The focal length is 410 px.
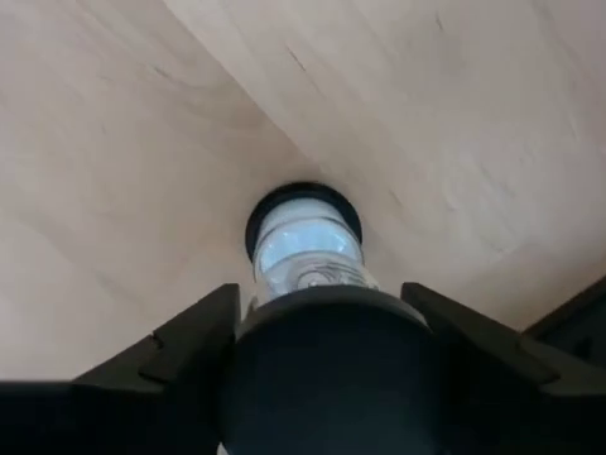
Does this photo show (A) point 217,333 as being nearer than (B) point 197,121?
Yes

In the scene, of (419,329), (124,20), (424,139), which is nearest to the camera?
(419,329)

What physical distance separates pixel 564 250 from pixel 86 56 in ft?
0.69

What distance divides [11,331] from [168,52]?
14.6cm

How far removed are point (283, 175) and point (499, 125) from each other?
8.7 centimetres

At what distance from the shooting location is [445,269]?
183 mm

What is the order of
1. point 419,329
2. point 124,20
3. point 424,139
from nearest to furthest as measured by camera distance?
point 419,329
point 124,20
point 424,139

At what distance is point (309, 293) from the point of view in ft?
0.24

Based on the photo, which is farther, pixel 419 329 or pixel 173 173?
pixel 173 173

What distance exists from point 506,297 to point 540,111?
80mm

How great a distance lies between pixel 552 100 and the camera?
162 mm

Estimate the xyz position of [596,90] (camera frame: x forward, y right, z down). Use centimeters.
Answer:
(16.2, 11.2, -5.2)

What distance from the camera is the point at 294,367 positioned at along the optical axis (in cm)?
7.2

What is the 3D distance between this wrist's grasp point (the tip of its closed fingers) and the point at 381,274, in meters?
0.08

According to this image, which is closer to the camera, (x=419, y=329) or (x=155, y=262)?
(x=419, y=329)

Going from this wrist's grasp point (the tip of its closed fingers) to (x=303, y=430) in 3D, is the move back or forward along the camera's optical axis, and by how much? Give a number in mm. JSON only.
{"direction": "back", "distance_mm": 35}

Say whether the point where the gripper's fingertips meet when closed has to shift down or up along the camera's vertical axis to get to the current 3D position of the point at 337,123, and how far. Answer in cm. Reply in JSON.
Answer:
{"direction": "up", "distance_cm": 5.9}

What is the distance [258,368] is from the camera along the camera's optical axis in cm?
7.2

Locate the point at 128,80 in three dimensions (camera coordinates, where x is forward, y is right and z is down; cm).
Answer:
(15.0, -6.6, -5.5)

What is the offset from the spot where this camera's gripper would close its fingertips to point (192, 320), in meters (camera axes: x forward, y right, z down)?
(-0.029, -0.026, -0.001)

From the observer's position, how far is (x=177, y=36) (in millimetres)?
146

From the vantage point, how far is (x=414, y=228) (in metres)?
0.18

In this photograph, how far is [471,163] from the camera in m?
0.17

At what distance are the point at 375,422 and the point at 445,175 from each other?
118 millimetres

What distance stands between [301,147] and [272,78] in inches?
1.09

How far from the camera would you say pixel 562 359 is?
0.07 m

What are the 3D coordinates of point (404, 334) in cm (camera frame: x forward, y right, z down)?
(7.3, 1.8, 1.9)
